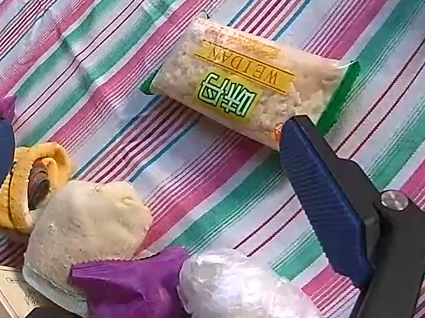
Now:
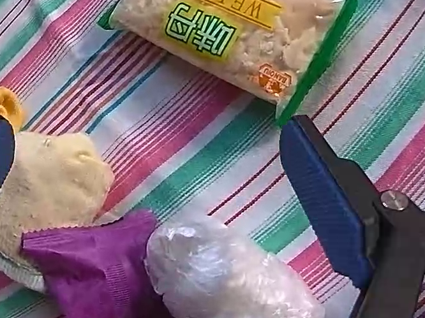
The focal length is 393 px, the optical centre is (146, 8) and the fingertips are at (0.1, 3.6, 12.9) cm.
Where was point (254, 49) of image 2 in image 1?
[271, 110]
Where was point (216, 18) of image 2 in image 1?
[240, 85]
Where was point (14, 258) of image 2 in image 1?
[62, 286]
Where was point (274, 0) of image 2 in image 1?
[288, 69]
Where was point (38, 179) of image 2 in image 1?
[87, 218]
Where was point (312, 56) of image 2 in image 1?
[320, 115]
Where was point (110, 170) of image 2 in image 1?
[149, 213]
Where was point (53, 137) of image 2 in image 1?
[101, 185]
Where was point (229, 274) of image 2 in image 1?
[247, 291]
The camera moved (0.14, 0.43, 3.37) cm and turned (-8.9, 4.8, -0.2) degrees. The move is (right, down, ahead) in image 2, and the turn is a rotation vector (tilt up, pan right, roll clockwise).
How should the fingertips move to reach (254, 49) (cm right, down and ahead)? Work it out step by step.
Same point in image 1: (271, 110)
Lens distortion: too large to triangulate
Estimated depth ≈ 14.8 cm
Right of the camera = (x - centre x) × depth / focal length = (254 - 146) × 14.8 / 393 = 4.1 cm
Down from the camera = (y - centre y) × depth / focal length = (49 - 8) × 14.8 / 393 = 1.5 cm
Offset = (right, down, depth) - fingertips = (4.1, 1.5, 14.8) - (0.1, 3.6, 12.9) = (4.0, -2.1, 1.9) cm
Between the fingers? no
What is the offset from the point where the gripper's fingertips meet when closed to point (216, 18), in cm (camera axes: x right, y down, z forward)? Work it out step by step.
Same point in image 1: (240, 85)
Lens distortion: too large to triangulate
Estimated depth ≈ 16.1 cm
Right of the camera = (x - centre x) × depth / focal length = (216 - 146) × 16.1 / 393 = 2.9 cm
Down from the camera = (y - centre y) × depth / focal length = (18 - 8) × 16.1 / 393 = 0.4 cm
Offset = (right, down, depth) - fingertips = (2.9, 0.4, 16.1) - (0.1, 3.6, 12.9) = (2.8, -3.2, 3.2) cm
Between the fingers? no
